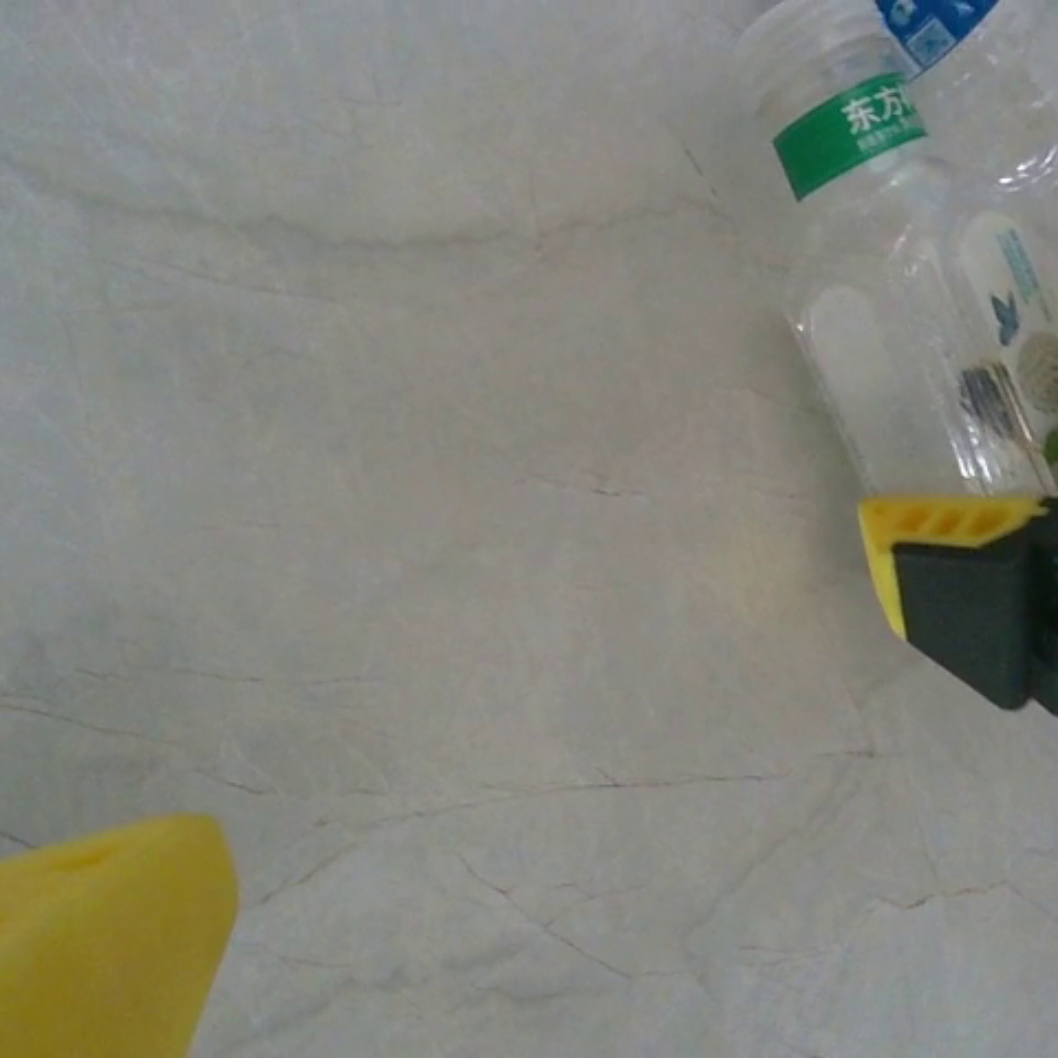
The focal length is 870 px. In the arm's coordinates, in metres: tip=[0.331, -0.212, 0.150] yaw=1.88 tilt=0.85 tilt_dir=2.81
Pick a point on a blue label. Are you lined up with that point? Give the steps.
Blue label: pixel (937, 38)
Where the gripper would land if lowered straight down: (343, 775)
Gap right in the image ≈ 0.159 m
Gap up in the image ≈ 0.228 m
Image right, in the arm's axes = (cos(yaw), sin(yaw)) = (cos(1.88), sin(1.88)) = (-0.304, 0.953)
Image up, in the arm's axes = (-sin(yaw), cos(yaw)) = (-0.953, -0.304)
Move = gap right × image right + gap up × image up = 0.159 × (-0.304, 0.953) + 0.228 × (-0.953, -0.304) = (-0.266, 0.082) m
Target = tip + move = (0.331, -0.212) + (-0.266, 0.082) = (0.065, -0.130) m
Length of the move = √((-0.266)² + 0.082²) = 0.278 m
Lined up (within 0.02 m)? 0.278 ≥ 0.02, so no
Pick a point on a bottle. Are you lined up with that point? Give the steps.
Bottle: pixel (922, 309)
Where the gripper would land if lowered straight down: (343, 775)
Gap right in the image ≈ 0.120 m
Gap up in the image ≈ 0.116 m
Image right, in the arm's axes = (cos(yaw), sin(yaw)) = (cos(1.88), sin(1.88)) = (-0.304, 0.953)
Image up, in the arm's axes = (-sin(yaw), cos(yaw)) = (-0.953, -0.304)
Move = gap right × image right + gap up × image up = 0.120 × (-0.304, 0.953) + 0.116 × (-0.953, -0.304) = (-0.147, 0.079) m
Target = tip + move = (0.331, -0.212) + (-0.147, 0.079) = (0.184, -0.133) m
Length of the move = √((-0.147)² + 0.079²) = 0.167 m
Lined up (within 0.02 m)? 0.167 ≥ 0.02, so no
